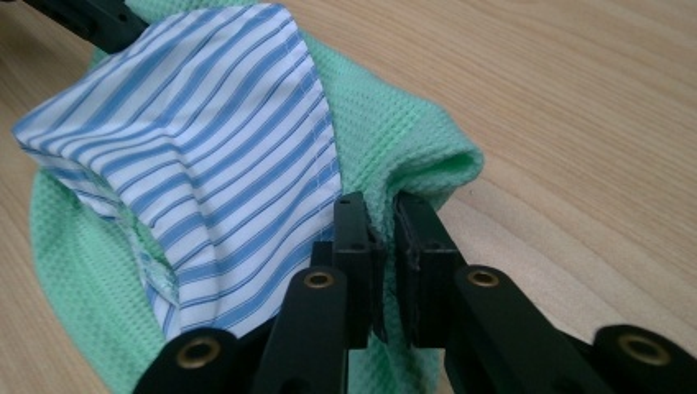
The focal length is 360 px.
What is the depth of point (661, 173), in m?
0.14
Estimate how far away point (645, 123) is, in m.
0.15
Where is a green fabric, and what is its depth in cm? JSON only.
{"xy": [408, 151], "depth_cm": 9.4}
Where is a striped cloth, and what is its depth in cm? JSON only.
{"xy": [184, 140], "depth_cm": 12.7}
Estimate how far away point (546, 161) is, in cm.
14.2
